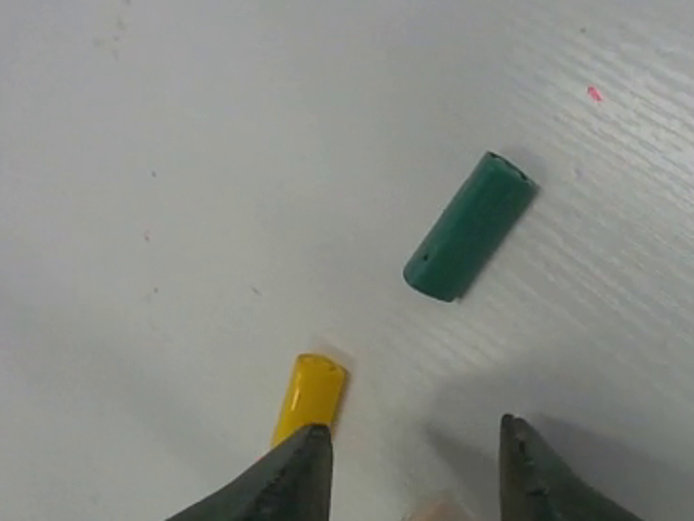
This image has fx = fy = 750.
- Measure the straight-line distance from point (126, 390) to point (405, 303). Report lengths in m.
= 0.098
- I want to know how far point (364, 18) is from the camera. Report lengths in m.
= 0.170
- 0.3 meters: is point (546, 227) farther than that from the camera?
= no
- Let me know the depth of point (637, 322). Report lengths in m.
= 0.136
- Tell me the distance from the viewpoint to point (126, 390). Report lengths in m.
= 0.221
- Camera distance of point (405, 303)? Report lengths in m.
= 0.165
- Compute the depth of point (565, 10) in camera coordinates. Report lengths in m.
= 0.143
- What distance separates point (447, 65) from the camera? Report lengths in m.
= 0.158
